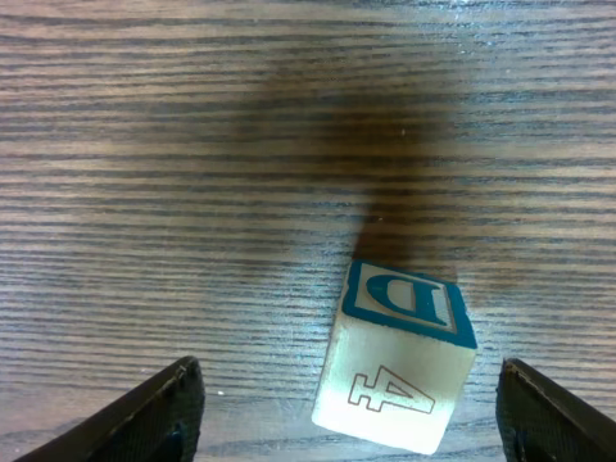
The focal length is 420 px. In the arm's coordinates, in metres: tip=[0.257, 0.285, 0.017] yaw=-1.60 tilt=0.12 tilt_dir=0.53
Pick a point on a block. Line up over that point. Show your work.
Block: pixel (401, 352)
Spot straight below the gripper: (347, 382)
Gap right in the picture ≈ 0.011 m
Gap up in the picture ≈ 0.012 m
Picture right, in the arm's axes = (cos(yaw), sin(yaw)) = (cos(-1.60), sin(-1.60)) = (-0.029, -1.000)
Picture up, in the arm's axes = (-sin(yaw), cos(yaw)) = (1.000, -0.029)
Move = gap right × picture right + gap up × picture up = 0.011 × (-0.029, -1.000) + 0.012 × (1.000, -0.029) = (0.012, -0.011) m
New position = tip + move = (0.257, 0.285) + (0.012, -0.011) = (0.269, 0.274) m
Distance to move = √(0.012² + (-0.011)²) = 0.016 m
Lined up already (within 0.02 m)? 0.016 < 0.02, so yes
